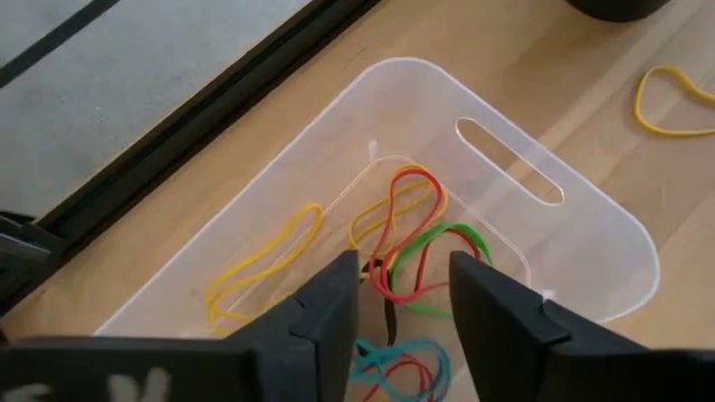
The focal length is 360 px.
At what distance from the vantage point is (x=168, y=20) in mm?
1127

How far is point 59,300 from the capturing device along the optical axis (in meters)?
0.21

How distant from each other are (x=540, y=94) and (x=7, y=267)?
331mm

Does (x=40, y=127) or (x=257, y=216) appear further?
(x=40, y=127)

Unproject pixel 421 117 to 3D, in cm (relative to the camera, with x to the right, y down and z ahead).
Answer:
(3.9, -5.6, 23.4)

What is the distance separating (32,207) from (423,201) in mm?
1227

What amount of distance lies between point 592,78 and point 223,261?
264 mm

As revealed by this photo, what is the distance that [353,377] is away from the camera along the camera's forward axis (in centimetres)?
19.0

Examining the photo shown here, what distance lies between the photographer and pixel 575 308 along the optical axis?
204 millimetres

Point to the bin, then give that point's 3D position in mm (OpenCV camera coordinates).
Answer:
(581, 262), at (129, 34, 210)

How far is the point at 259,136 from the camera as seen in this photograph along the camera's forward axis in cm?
23.5

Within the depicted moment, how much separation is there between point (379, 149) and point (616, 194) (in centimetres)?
14.8

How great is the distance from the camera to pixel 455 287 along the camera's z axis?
3.94 inches

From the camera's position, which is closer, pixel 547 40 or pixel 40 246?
pixel 40 246

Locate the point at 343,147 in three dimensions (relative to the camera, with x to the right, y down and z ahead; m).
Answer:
(-0.011, -0.036, 0.231)

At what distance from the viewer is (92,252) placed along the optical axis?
0.724 feet

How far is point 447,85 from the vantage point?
15.4 cm

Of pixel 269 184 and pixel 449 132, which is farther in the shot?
pixel 449 132
